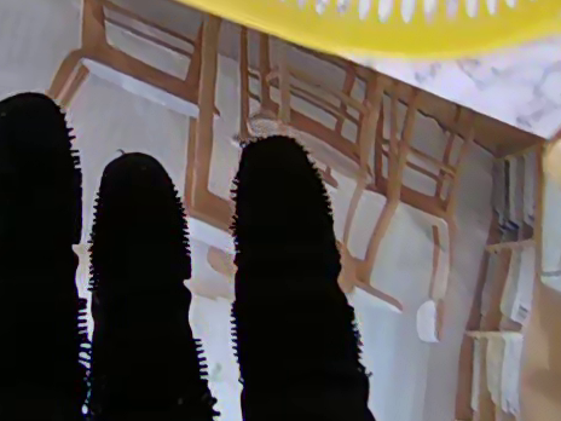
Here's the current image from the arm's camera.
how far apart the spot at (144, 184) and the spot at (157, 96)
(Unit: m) Approximately 0.532 m.
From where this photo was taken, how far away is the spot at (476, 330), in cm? The depth is 93.5 cm.
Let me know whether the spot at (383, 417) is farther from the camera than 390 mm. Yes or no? Yes
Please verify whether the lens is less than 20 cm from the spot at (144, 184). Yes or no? Yes
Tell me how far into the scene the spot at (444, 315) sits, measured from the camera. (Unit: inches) Its depth is about 35.4 in.
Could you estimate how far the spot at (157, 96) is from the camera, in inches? I'd estimate 24.7 in.
